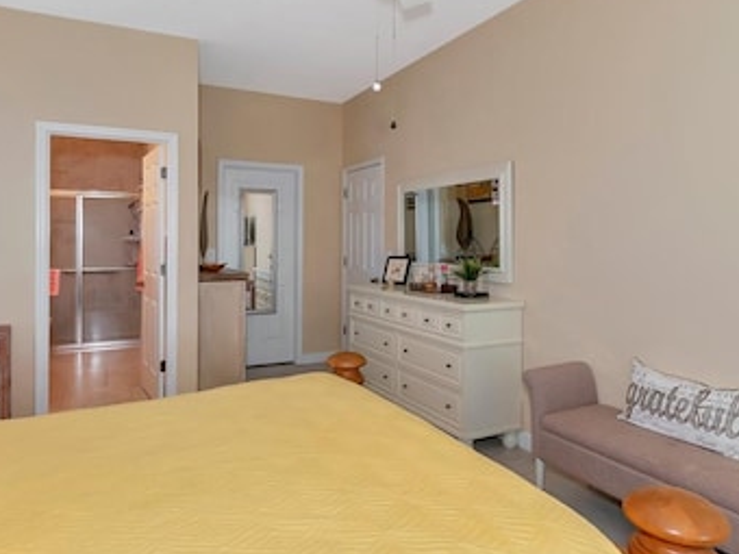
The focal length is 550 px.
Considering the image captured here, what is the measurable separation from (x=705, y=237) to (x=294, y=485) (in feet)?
6.75

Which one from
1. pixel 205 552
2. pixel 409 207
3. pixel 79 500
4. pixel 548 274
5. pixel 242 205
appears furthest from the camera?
pixel 242 205

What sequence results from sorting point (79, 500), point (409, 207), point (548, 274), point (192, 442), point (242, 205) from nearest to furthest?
point (79, 500) → point (192, 442) → point (548, 274) → point (409, 207) → point (242, 205)

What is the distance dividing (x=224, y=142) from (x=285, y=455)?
4195 mm

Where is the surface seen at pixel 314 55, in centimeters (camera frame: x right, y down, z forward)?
(-43, -173, 418)

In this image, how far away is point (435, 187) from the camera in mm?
4086

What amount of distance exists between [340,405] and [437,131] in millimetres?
2732

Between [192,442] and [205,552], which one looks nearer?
[205,552]

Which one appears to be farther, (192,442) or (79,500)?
(192,442)

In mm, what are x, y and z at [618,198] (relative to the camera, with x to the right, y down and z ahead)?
(1268, -402, 2757)

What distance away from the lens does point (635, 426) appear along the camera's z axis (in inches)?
96.0

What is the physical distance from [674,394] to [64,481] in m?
2.28

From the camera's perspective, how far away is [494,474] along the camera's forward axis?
1.42m

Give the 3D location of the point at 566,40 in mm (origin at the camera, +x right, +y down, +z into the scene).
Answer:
(1098, -1323, 2989)

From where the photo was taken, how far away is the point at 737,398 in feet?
7.03

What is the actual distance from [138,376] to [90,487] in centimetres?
402

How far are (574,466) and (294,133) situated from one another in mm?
4097

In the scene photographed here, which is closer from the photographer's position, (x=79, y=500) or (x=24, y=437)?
(x=79, y=500)

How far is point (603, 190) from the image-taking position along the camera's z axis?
2837 millimetres

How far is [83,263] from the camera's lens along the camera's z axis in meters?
6.42

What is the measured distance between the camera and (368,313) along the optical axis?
4.28m

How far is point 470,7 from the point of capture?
3348mm

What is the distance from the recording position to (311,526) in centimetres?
117
